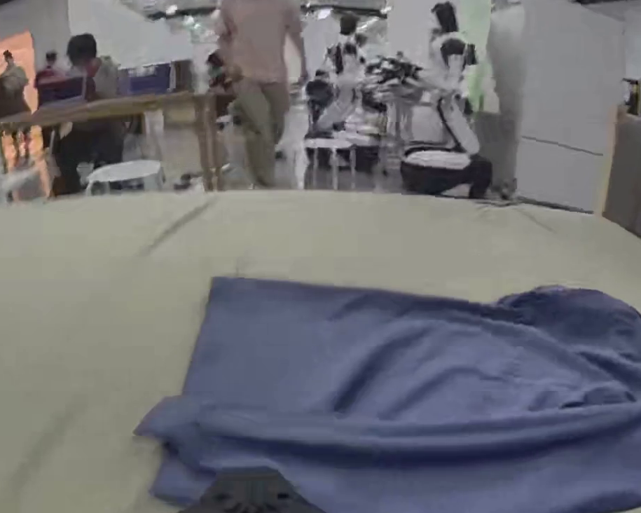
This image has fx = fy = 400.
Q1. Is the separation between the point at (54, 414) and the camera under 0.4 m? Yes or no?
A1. yes

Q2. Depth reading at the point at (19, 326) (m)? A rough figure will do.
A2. 0.39 m

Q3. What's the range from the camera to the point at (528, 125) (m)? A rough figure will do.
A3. 2.92 m

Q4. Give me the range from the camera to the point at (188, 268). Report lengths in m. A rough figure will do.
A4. 0.56 m

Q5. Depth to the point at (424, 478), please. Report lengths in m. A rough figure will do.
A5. 0.26 m

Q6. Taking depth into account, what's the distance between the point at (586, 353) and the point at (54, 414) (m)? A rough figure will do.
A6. 0.57 m

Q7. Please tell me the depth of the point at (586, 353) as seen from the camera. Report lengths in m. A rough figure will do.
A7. 0.41 m

